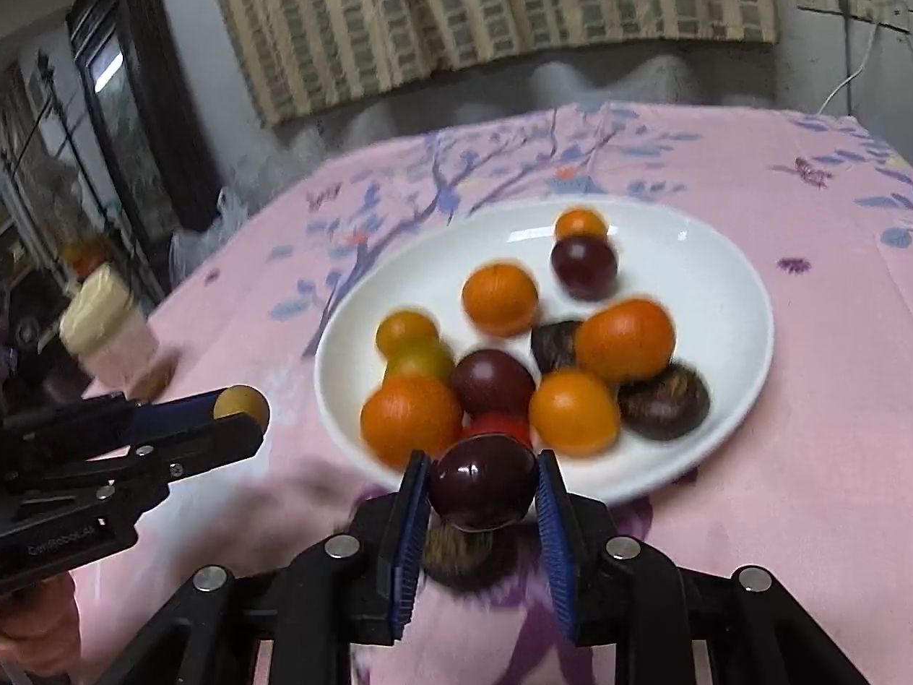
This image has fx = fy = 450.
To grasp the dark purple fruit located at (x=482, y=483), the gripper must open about 2.8 cm.
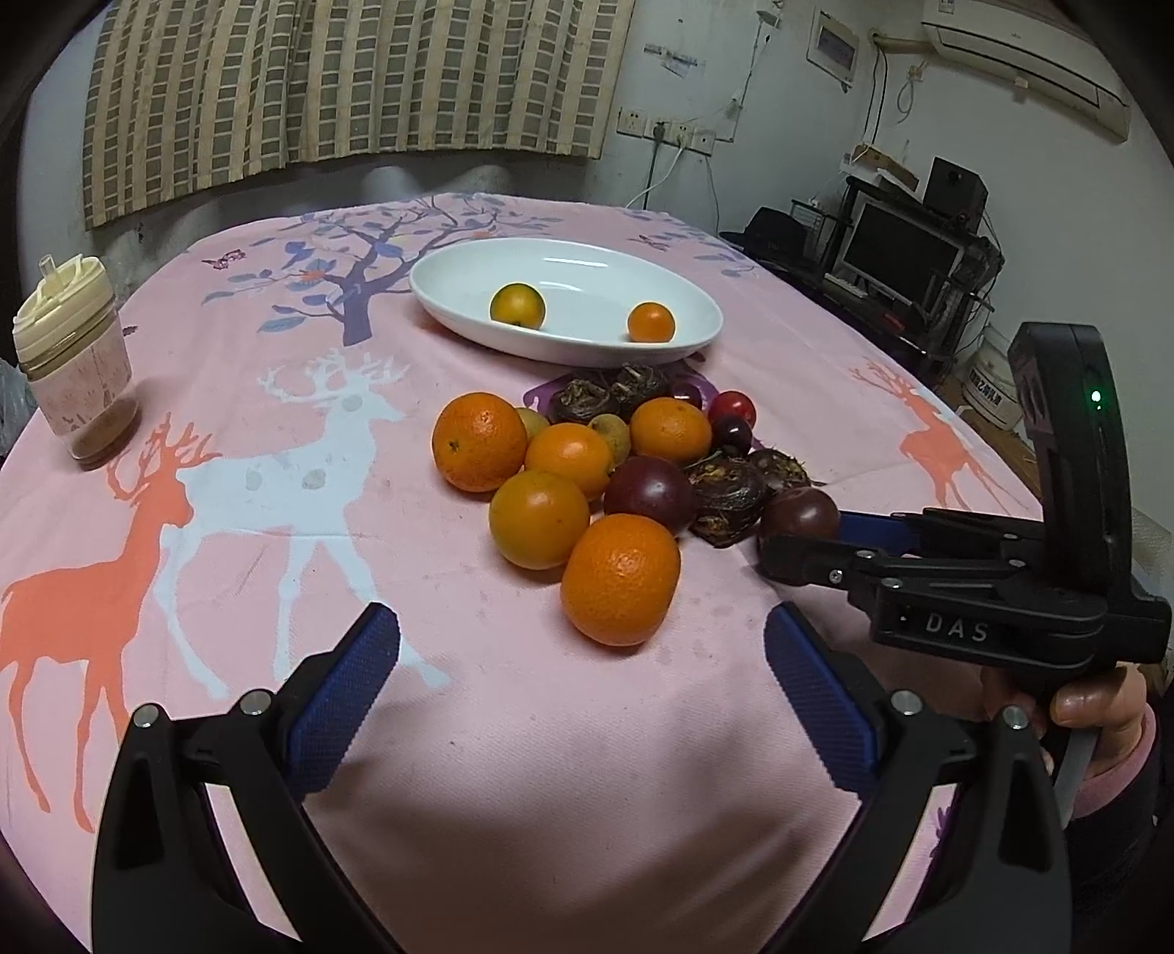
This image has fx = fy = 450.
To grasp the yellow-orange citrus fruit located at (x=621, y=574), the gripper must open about 3.5 cm.
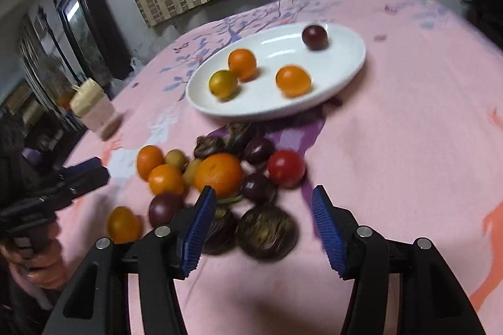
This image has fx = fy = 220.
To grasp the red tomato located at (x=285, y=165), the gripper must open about 2.9 cm.
